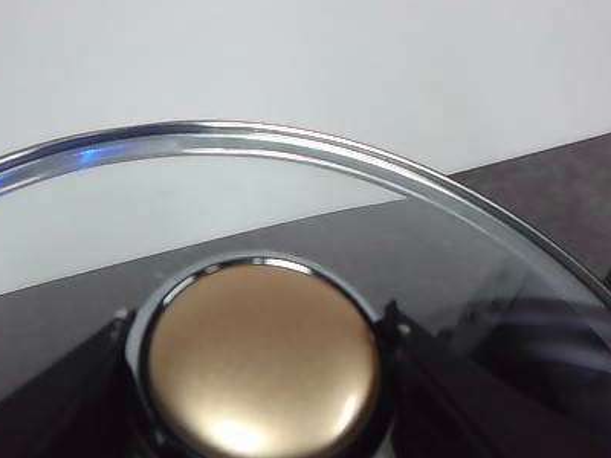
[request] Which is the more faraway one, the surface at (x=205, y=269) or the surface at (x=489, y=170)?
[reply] The surface at (x=489, y=170)
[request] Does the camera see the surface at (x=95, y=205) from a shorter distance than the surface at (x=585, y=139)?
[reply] Yes
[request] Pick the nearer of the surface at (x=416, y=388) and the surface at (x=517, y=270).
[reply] The surface at (x=416, y=388)
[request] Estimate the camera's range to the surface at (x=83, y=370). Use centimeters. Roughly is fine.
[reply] 10 centimetres
